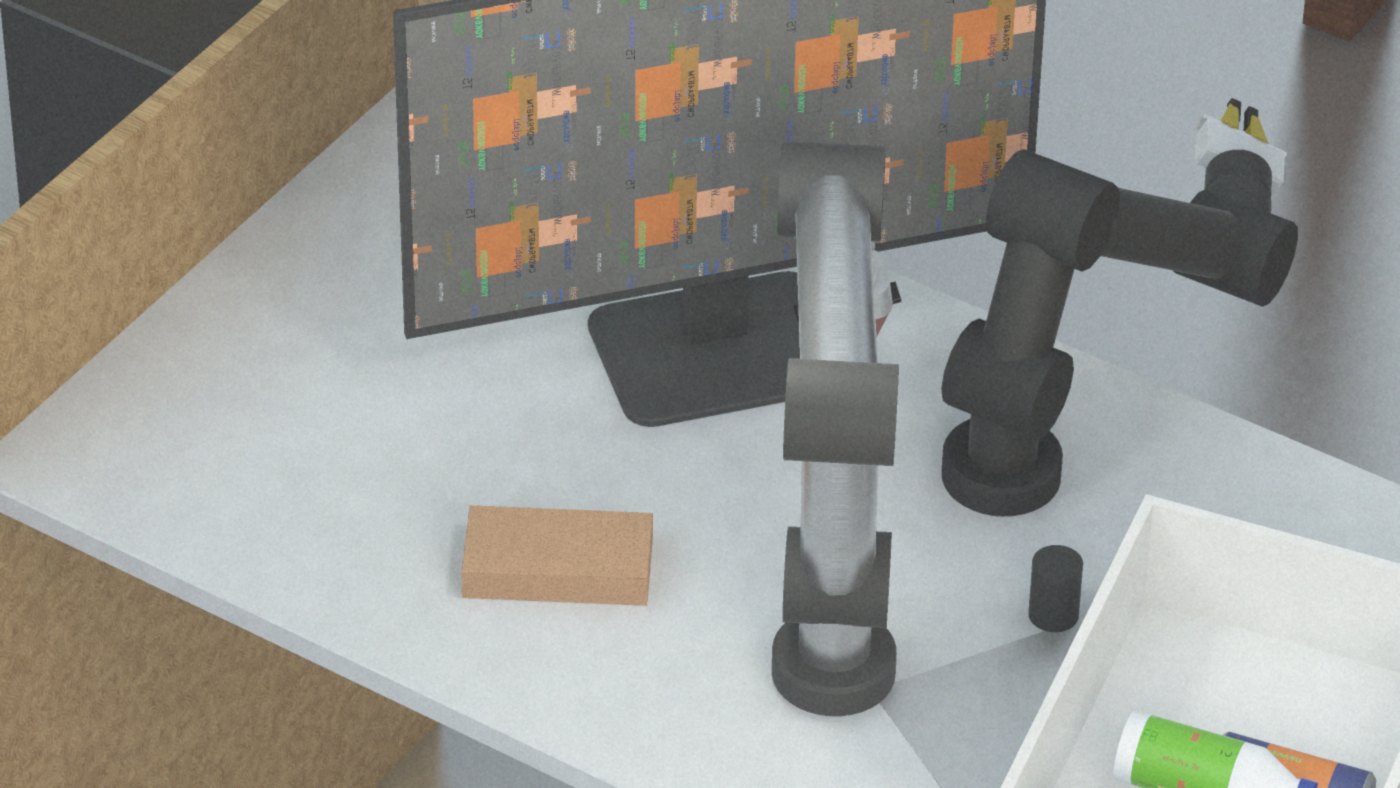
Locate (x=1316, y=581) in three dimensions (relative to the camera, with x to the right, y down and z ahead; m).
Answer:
(0.532, 0.162, 4.541)

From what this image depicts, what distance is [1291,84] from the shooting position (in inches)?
262.59

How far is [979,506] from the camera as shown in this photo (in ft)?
15.464

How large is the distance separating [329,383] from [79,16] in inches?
52.98

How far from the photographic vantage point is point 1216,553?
4.565 meters

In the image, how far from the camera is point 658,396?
4821 millimetres

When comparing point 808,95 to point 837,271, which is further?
point 808,95

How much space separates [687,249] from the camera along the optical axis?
478.2cm

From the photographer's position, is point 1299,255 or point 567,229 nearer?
point 567,229

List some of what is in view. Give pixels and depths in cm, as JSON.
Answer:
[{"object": "cylinder", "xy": [1055, 588], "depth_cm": 457.3}]

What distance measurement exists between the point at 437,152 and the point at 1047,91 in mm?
2147

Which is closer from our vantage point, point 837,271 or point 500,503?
point 837,271

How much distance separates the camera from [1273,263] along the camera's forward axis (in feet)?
15.725

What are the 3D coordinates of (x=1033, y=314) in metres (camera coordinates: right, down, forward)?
(0.293, -0.070, 4.623)

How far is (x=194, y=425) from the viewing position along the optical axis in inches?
188.96

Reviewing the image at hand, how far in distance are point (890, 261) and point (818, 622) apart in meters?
1.963

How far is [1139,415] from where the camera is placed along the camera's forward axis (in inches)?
189.92

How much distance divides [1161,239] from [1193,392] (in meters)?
1.553
